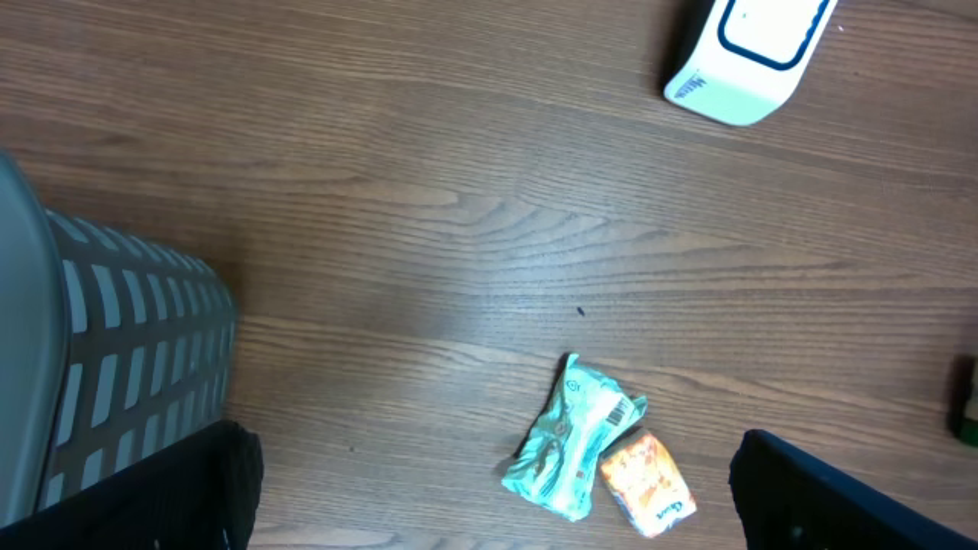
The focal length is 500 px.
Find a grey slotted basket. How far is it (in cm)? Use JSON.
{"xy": [124, 352], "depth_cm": 19.7}
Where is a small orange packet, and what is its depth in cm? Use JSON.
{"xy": [647, 482], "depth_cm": 40.2}
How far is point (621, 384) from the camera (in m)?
0.428
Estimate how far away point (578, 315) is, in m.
0.424
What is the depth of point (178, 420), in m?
0.269
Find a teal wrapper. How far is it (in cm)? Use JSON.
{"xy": [570, 436], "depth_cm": 39.2}
